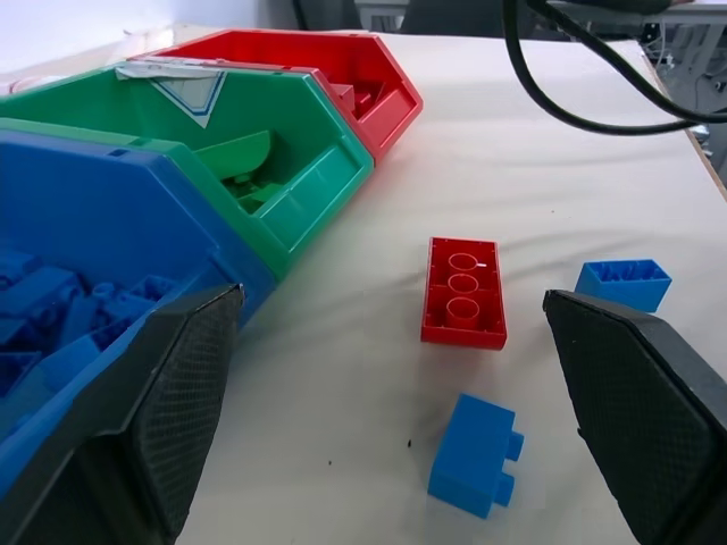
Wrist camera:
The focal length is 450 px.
Q1. Does pixel (111, 319) sit beyond the 100 mm mark from the camera? (yes/no)
A1. yes

Q2. Does pixel (232, 35) sit beyond the 200 mm mark from the camera? (yes/no)
A2. yes

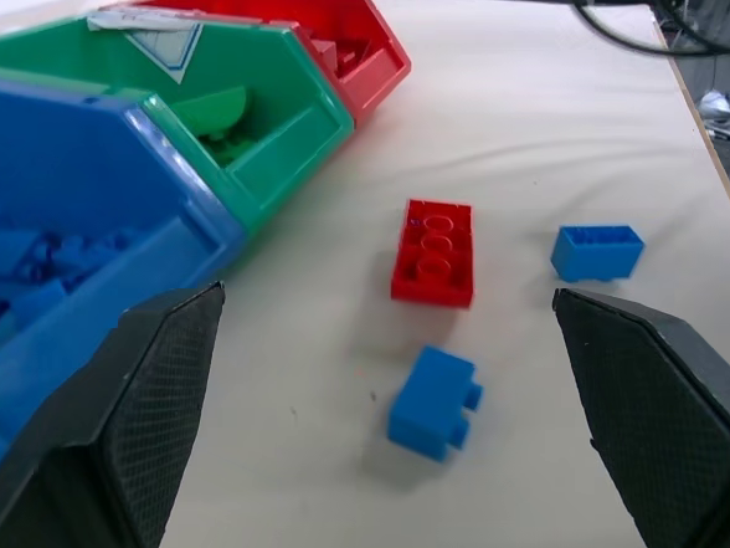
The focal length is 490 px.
Q3. Does pixel (417, 213) sit beyond the 180 mm mark from the camera? (yes/no)
A3. yes

Q4. Does pixel (14, 385) sit beyond the 70 mm mark from the camera? (yes/no)
A4. yes

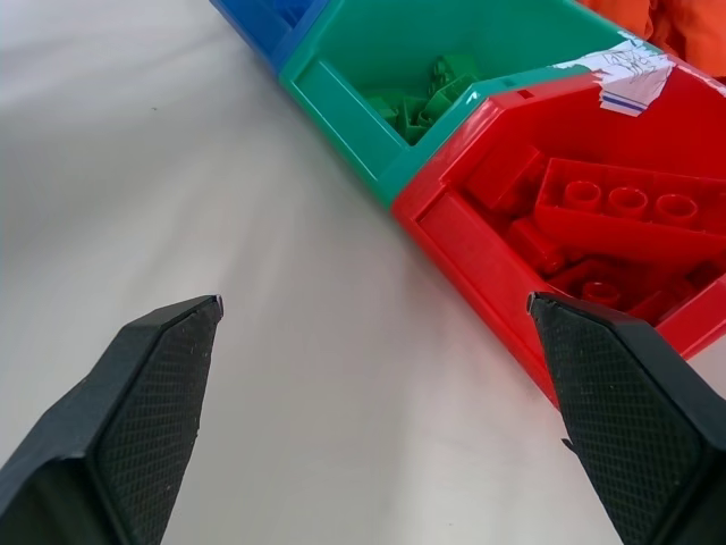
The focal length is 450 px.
Q5. Does pixel (134, 521) sit beyond the 100 mm mark from the camera? (yes/no)
A5. no

Q6. Does pixel (483, 186) sit beyond the 320 mm mark from the camera? (yes/no)
A6. no

